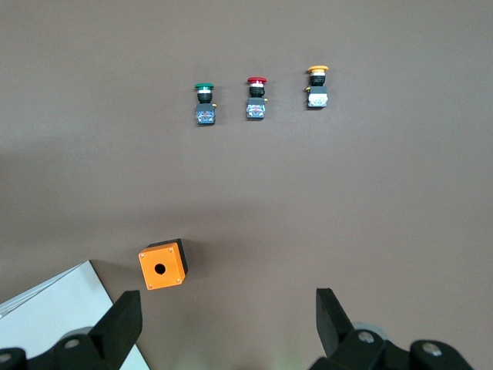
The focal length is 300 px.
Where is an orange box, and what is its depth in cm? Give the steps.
Position in the image: (163, 262)
Edge pixels: (158, 243), (169, 286)
Apparent size = √((169 - 158)² + (286 - 243)²) = 44 px
Physical size ≈ 9.0 cm
Distance from the camera = focal length · physical size / apparent size = 300 · 9.0 / 44 = 61.4 cm
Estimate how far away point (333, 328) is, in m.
0.118
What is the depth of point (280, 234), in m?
0.642
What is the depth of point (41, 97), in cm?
62.1
